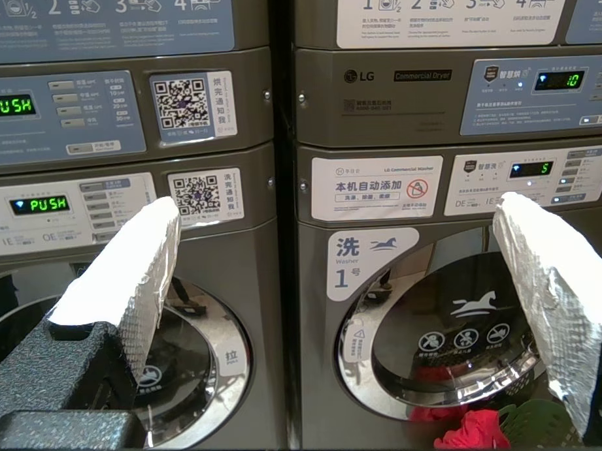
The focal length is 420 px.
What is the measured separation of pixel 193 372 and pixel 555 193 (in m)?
0.726

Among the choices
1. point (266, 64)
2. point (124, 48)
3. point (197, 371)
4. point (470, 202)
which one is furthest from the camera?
point (197, 371)

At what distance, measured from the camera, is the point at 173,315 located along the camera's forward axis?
732 mm

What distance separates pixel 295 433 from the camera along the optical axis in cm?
108.6

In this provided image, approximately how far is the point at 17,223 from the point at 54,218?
47 millimetres

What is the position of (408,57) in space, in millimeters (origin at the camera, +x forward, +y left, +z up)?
(530, -135, 212)

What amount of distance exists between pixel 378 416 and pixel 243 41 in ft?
2.712

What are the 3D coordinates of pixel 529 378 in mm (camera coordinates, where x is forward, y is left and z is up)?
(957, -519, -348)

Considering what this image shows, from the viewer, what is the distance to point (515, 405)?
0.989m

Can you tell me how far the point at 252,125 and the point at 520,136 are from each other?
386mm

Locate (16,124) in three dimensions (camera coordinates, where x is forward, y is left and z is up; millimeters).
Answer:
(503, 339, 120)

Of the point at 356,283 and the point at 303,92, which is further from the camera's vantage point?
the point at 356,283

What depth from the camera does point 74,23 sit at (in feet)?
1.521

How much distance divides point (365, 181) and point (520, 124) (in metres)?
0.233

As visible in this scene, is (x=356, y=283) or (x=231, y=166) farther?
(x=356, y=283)

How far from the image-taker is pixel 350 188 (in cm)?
63.1

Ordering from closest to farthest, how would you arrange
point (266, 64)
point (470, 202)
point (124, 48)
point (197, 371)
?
point (124, 48) → point (266, 64) → point (470, 202) → point (197, 371)

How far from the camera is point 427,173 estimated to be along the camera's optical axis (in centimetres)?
62.7

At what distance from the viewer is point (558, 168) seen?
0.655 m

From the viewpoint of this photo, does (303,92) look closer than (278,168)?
Yes

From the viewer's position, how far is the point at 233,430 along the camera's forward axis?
934mm

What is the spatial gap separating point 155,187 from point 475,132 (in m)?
0.455

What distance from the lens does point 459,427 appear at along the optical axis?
3.274 feet
